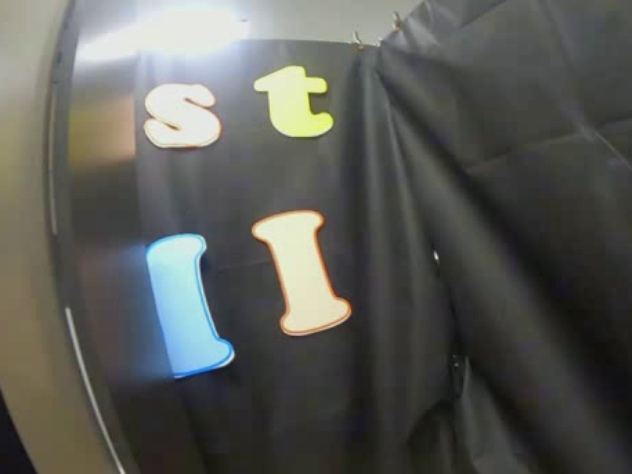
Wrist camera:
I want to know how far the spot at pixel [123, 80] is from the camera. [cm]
58.3
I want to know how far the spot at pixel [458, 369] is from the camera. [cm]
99.2
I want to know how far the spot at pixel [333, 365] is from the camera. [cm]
96.1
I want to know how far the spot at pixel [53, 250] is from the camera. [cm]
31.4
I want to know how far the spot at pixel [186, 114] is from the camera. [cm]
103.7
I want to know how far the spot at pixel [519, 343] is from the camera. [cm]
77.0
